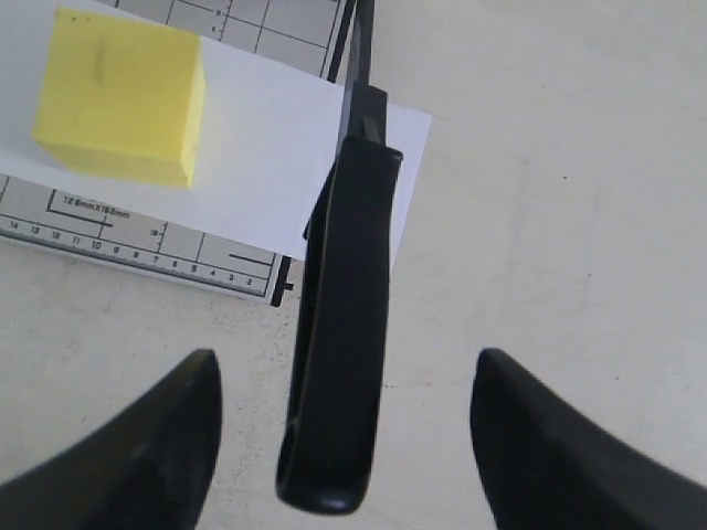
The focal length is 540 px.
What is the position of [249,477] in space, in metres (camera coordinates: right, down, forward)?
(-0.060, 0.137, 0.319)

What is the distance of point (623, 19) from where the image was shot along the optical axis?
40.8cm

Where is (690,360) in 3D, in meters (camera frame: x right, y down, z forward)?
(0.238, 0.083, 0.385)

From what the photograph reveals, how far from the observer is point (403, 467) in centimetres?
33.7

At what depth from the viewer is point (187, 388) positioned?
0.096 metres

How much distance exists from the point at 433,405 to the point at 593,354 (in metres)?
0.118

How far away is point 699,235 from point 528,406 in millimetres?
381

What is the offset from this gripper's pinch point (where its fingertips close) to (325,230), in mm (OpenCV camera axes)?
(-6, -35, 22)

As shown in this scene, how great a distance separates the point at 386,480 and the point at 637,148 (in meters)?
0.290

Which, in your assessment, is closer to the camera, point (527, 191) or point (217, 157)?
point (217, 157)

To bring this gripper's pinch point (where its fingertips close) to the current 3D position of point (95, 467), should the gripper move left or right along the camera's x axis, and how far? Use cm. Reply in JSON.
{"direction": "left", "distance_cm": 3.3}

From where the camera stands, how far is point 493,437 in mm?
106

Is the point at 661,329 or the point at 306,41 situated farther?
the point at 661,329

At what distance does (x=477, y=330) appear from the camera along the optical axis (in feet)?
1.171

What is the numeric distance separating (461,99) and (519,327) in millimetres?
159

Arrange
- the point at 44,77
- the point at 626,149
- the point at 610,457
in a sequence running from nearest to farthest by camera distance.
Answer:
the point at 610,457, the point at 44,77, the point at 626,149

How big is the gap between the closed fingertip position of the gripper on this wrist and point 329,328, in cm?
1.3

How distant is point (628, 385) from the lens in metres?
0.373

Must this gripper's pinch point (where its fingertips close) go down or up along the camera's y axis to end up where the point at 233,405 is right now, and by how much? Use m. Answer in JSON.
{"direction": "down", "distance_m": 0.065}

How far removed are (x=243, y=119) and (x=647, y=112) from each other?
0.295 meters

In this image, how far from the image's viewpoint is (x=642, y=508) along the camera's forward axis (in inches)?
2.49

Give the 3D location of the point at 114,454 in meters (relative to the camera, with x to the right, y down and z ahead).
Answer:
(-0.033, 0.029, 0.076)

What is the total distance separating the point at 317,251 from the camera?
0.151 m

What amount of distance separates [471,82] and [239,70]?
0.162 m

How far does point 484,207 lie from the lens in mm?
368

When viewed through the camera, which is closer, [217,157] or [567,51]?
[217,157]

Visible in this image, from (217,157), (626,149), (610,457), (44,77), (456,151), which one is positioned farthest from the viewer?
(626,149)
